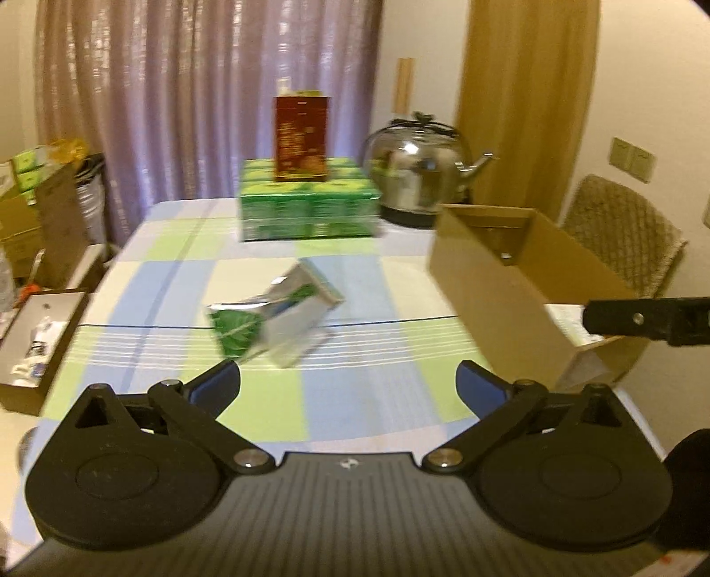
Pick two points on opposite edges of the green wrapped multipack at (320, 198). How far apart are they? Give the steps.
True span ~ 25.4 cm
Opposite edges: (238, 201), (377, 197)
Span in the image = sqrt((377 - 238)**2 + (201 - 197)**2) = 139 px
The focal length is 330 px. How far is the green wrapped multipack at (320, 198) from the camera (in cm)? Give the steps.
Distance = focal length * true span / span in the image = 330 * 25.4 / 139 = 60.3 cm
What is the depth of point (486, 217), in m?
0.530
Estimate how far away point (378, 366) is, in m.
0.395
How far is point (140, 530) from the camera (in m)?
0.034
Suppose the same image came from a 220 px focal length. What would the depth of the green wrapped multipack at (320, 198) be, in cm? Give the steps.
Distance = focal length * true span / span in the image = 220 * 25.4 / 139 = 40.2 cm
